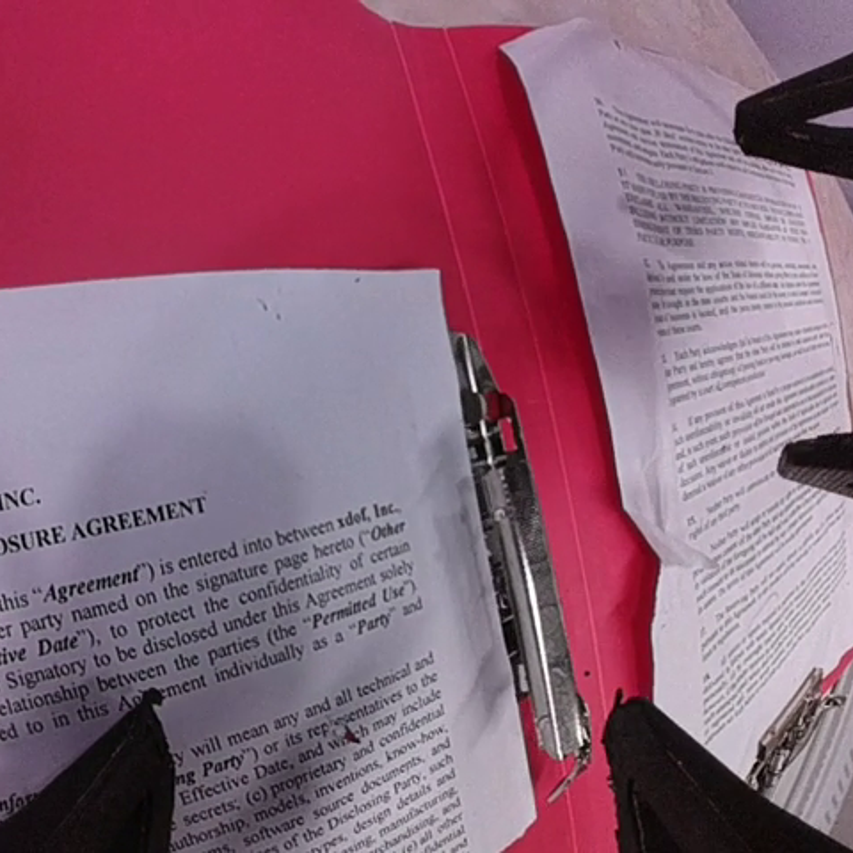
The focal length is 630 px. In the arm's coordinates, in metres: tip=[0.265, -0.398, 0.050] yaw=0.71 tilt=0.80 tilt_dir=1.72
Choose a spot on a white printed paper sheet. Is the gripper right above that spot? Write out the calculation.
White printed paper sheet: pixel (130, 462)
Spot straight below the gripper: (326, 707)
Error right in the picture ≈ -0.038 m
Error up in the picture ≈ 0.047 m
Picture right, in the arm's axes = (cos(yaw), sin(yaw)) = (cos(0.71), sin(0.71)) = (0.758, 0.652)
Picture up, in the arm's axes = (-sin(yaw), cos(yaw)) = (-0.652, 0.758)
Move = error right × picture right + error up × picture up = -0.038 × (0.758, 0.652) + 0.047 × (-0.652, 0.758) = (-0.059, 0.011) m
New position = tip + move = (0.265, -0.398) + (-0.059, 0.011) = (0.206, -0.387) m
Distance to move = √((-0.059)² + 0.011²) = 0.060 m
Lined up (within 0.02 m)? 0.060 ≥ 0.02, so no
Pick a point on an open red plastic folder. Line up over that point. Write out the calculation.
Open red plastic folder: pixel (166, 125)
Spot straight below the gripper: (326, 707)
Error right in the picture ≈ -0.039 m
Error up in the picture ≈ 0.120 m
Picture right, in the arm's axes = (cos(yaw), sin(yaw)) = (cos(0.71), sin(0.71)) = (0.758, 0.652)
Picture up, in the arm's axes = (-sin(yaw), cos(yaw)) = (-0.652, 0.758)
Move = error right × picture right + error up × picture up = -0.039 × (0.758, 0.652) + 0.120 × (-0.652, 0.758) = (-0.108, 0.066) m
New position = tip + move = (0.265, -0.398) + (-0.108, 0.066) = (0.157, -0.332) m
Distance to move = √((-0.108)² + 0.066²) = 0.127 m
Lined up before moving (within 0.02 m)? 0.127 ≥ 0.02, so no
